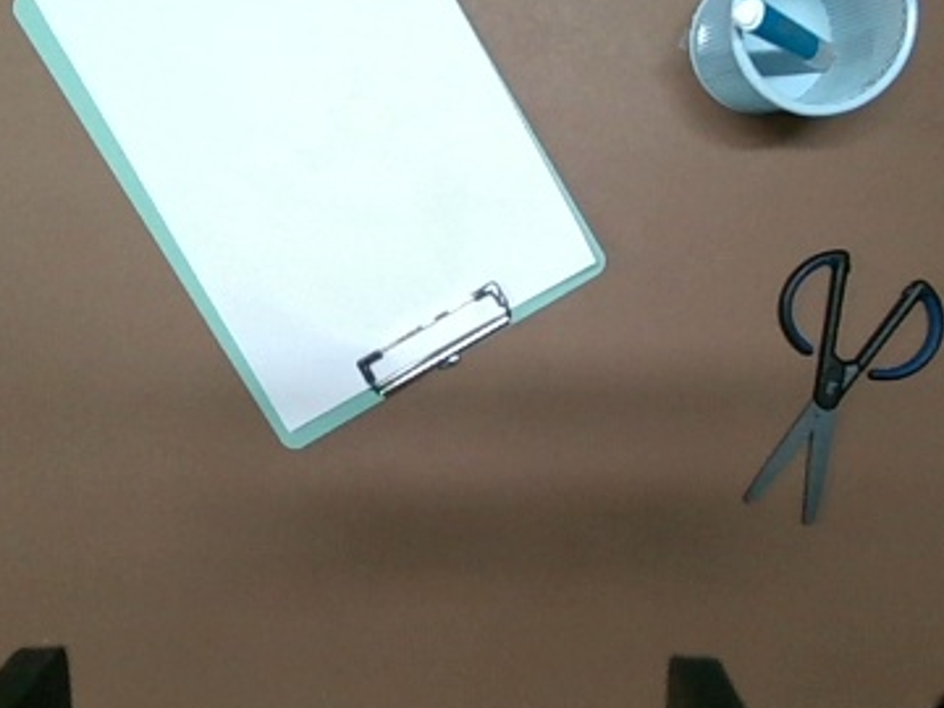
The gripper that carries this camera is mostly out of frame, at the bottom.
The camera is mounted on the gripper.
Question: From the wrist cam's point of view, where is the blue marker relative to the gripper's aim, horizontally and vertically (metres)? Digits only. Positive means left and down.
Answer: [-0.157, -0.159]

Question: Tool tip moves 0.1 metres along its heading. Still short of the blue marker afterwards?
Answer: yes

